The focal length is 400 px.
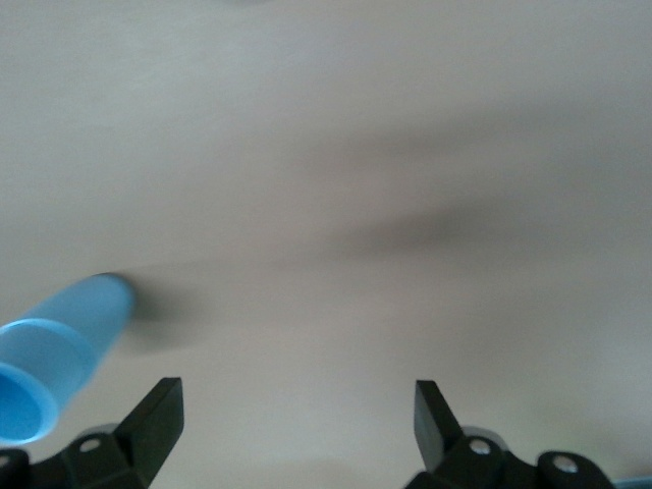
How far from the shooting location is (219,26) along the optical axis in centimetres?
32.1

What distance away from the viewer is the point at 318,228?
0.389 m

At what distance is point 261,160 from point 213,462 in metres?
0.399

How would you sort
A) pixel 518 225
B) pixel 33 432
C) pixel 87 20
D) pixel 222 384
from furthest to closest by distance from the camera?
1. pixel 222 384
2. pixel 518 225
3. pixel 87 20
4. pixel 33 432

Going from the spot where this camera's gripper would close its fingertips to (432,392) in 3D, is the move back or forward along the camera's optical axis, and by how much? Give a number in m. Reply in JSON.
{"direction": "back", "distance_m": 0.029}

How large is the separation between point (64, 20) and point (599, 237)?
1.724ft

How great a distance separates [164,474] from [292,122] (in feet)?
1.580

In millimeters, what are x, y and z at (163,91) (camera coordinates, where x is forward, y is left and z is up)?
(339, 143, 134)

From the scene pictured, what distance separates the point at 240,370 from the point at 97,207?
0.231 metres

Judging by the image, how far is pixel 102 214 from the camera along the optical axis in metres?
0.381

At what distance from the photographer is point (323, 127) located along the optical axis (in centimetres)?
35.2

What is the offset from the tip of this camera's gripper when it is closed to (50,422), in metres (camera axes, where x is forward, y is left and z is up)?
(0.116, 0.188, -0.066)

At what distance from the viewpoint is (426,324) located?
43.3 cm

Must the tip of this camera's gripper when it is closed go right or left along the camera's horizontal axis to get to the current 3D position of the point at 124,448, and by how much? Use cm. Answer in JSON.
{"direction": "left", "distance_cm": 4.8}

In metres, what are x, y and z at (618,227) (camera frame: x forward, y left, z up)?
(0.392, -0.291, 0.018)

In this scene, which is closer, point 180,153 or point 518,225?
point 180,153

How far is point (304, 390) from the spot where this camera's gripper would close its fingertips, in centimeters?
32.3

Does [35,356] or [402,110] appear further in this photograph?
[402,110]

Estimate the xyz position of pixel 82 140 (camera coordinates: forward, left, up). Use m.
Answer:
(0.354, 0.223, 0.096)

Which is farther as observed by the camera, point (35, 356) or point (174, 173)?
point (174, 173)

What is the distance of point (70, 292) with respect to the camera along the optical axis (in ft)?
1.210

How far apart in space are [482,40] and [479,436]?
12.81 inches

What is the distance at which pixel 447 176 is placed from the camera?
0.371 m

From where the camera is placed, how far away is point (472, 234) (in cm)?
39.3

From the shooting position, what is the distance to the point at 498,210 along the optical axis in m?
0.384

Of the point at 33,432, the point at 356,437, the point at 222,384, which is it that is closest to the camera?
the point at 33,432

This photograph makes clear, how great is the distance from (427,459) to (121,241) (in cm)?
36.3
